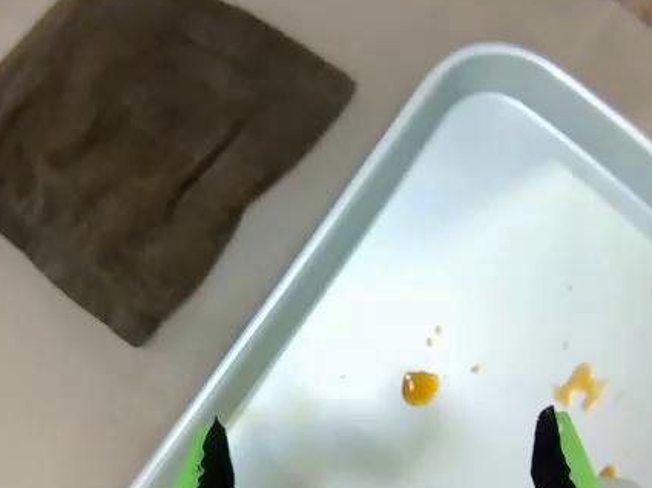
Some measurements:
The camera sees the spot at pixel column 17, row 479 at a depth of 21.8 centimeters.
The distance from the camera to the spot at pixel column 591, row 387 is 25.0 centimeters.
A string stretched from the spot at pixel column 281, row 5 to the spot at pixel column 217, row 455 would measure 23.3 centimeters.
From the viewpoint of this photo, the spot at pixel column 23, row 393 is 22.7 centimeters away.
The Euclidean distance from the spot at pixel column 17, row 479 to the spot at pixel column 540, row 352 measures 25.5 centimeters.
